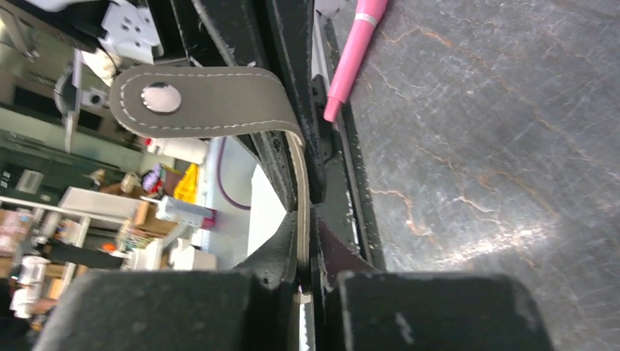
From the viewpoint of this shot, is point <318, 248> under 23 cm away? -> Yes
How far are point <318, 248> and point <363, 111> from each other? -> Around 42.0 cm
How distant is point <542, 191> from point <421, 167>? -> Around 12.5 cm
